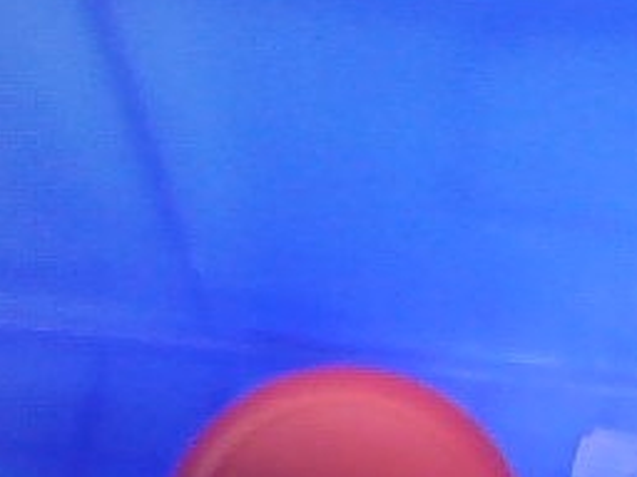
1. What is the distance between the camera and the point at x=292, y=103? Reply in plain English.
I'd say 149 millimeters.
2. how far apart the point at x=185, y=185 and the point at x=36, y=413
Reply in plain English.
Roughly 65 millimeters.
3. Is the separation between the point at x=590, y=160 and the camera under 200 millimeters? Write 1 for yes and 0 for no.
1
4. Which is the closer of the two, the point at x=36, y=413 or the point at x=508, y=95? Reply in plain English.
The point at x=508, y=95 sits closer.
